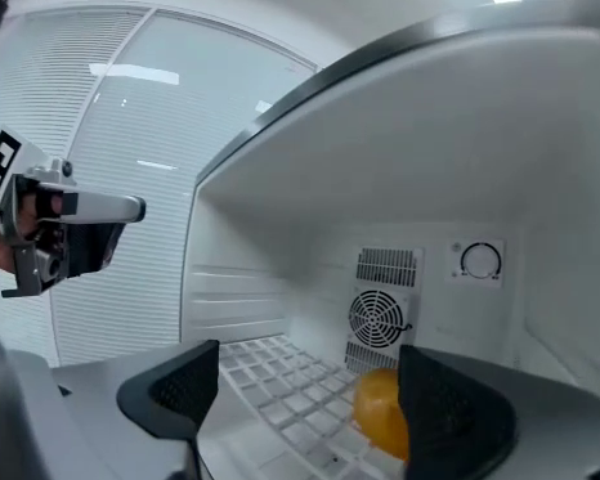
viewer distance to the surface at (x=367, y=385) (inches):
5.3
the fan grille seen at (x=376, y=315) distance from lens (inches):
9.4
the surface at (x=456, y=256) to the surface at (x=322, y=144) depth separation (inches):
2.7
